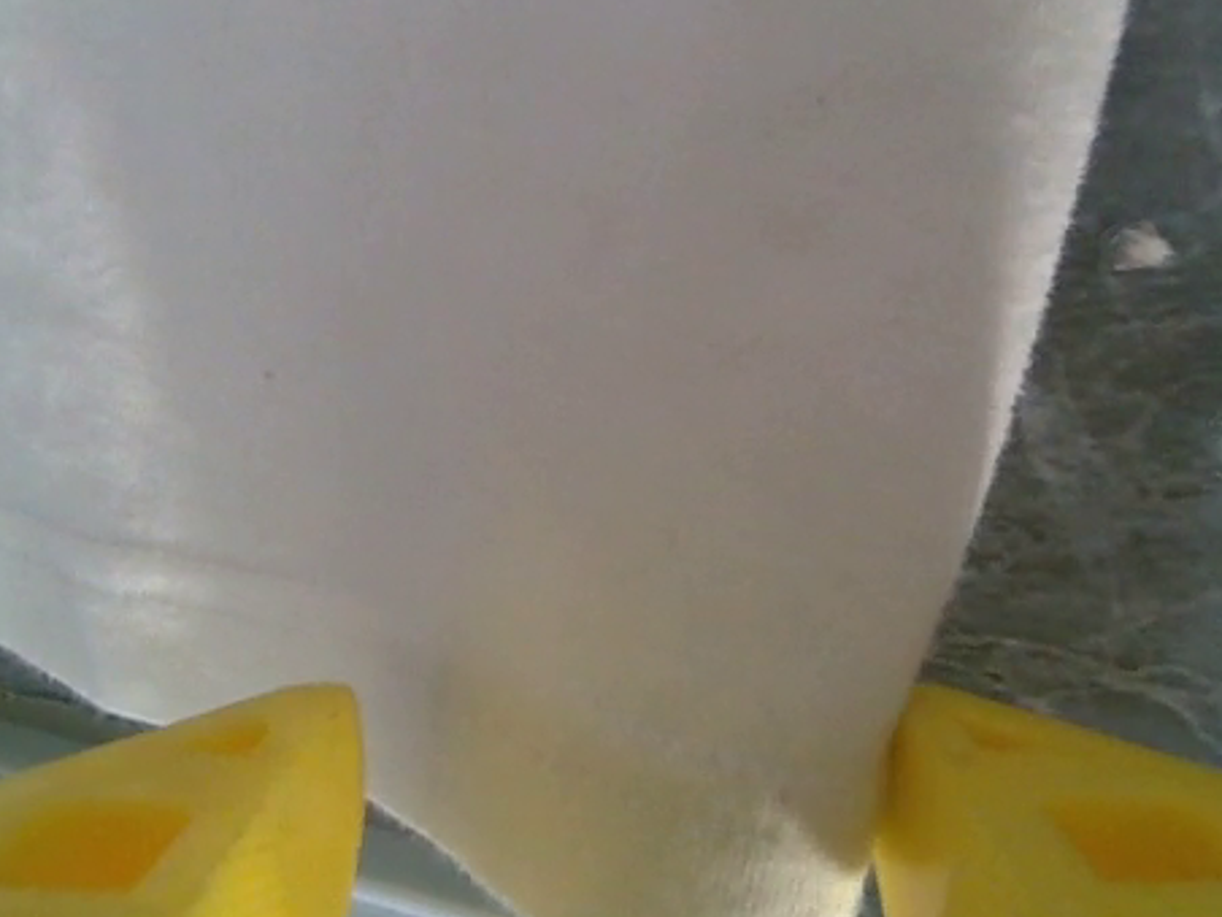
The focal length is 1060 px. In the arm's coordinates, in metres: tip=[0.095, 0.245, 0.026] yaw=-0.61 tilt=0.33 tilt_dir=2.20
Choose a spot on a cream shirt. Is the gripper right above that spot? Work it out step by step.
Cream shirt: pixel (496, 233)
Spot straight below the gripper: (633, 690)
Error right in the picture ≈ -0.015 m
Error up in the picture ≈ 0.041 m
Picture right, in the arm's axes = (cos(yaw), sin(yaw)) = (cos(-0.61), sin(-0.61)) = (0.820, -0.573)
Picture up, in the arm's axes = (-sin(yaw), cos(yaw)) = (0.573, 0.820)
Move = error right × picture right + error up × picture up = -0.015 × (0.820, -0.573) + 0.041 × (0.573, 0.820) = (0.011, 0.042) m
Goal = tip + move = (0.095, 0.245) + (0.011, 0.042) = (0.106, 0.287) m
Length of the move = √(0.011² + 0.042²) = 0.043 m
Lined up (within 0.02 m)? 0.043 ≥ 0.02, so no
